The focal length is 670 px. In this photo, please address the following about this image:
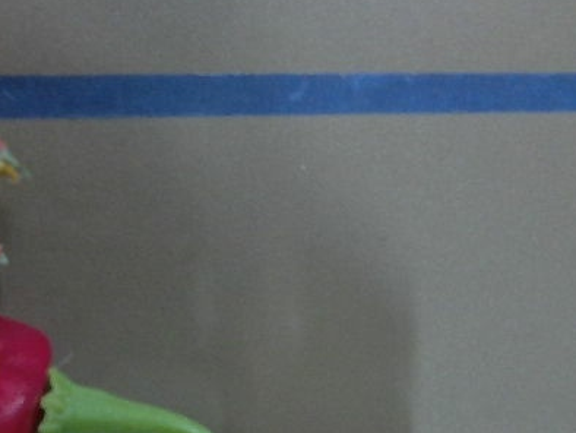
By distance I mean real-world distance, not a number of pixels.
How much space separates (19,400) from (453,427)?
0.364ft

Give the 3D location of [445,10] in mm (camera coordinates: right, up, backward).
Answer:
(39, 51, -171)

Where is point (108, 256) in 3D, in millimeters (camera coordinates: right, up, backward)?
(-43, -10, -161)

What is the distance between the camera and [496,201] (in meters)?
0.177

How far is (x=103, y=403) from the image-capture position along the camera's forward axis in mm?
145

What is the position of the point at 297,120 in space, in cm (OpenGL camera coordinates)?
(0.2, 2.3, -16.6)

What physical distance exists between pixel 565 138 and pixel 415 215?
45mm

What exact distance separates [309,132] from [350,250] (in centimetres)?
3.2

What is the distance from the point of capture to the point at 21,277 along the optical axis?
157mm

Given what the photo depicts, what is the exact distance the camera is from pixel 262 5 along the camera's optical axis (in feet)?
0.535

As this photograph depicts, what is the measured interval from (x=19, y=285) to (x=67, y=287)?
0.011 m

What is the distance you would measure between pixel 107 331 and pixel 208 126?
0.055m

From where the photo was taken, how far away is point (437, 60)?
0.563 feet

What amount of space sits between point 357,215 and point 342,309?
0.079 ft

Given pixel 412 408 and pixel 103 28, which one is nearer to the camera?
pixel 103 28

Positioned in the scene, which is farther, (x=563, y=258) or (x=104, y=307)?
(x=563, y=258)

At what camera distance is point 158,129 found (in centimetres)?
16.1

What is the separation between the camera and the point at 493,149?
0.176m

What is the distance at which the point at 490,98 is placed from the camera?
175 millimetres

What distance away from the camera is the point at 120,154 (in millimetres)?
160
